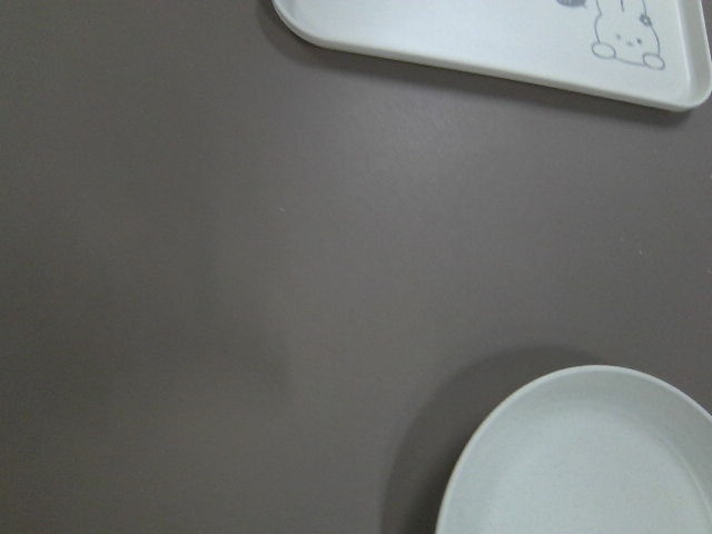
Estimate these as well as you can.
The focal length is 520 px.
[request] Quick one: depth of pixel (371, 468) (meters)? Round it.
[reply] 0.25 m
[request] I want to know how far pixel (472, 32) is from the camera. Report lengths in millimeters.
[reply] 323 mm
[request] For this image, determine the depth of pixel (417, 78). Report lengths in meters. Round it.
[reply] 0.31 m
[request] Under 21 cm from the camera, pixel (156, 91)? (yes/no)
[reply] no
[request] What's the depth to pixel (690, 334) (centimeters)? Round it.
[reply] 32 cm
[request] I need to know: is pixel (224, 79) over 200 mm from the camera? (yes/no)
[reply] yes
